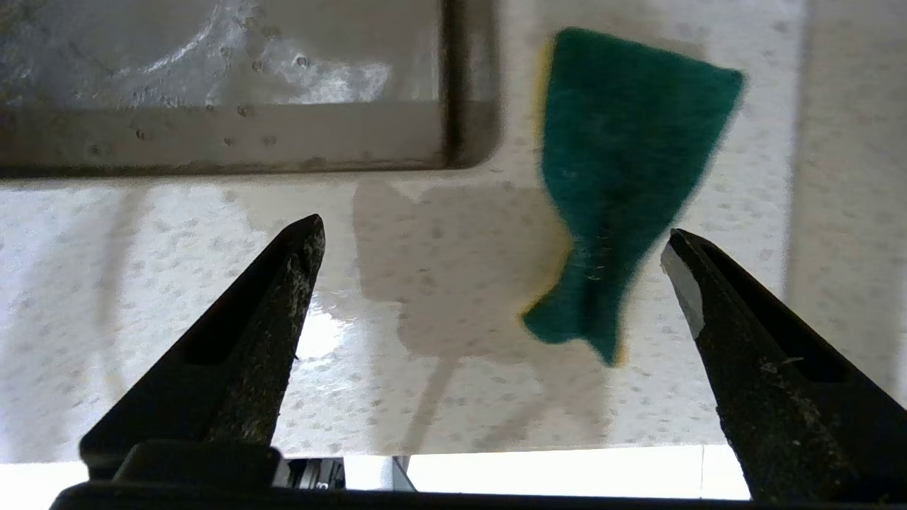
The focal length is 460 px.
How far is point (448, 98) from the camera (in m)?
0.173
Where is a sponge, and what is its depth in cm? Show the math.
Pixel: (640, 100)
Edges: (569, 339), (652, 48)
Size in the image = sqrt((652 - 569)**2 + (339 - 48)**2) = 303 px
Physical size ~ 10.1 cm
Distance = focal length * physical size / size in the image = 460 * 10.1 / 303 = 15.3 cm
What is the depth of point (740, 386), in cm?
8.7
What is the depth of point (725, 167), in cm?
15.9
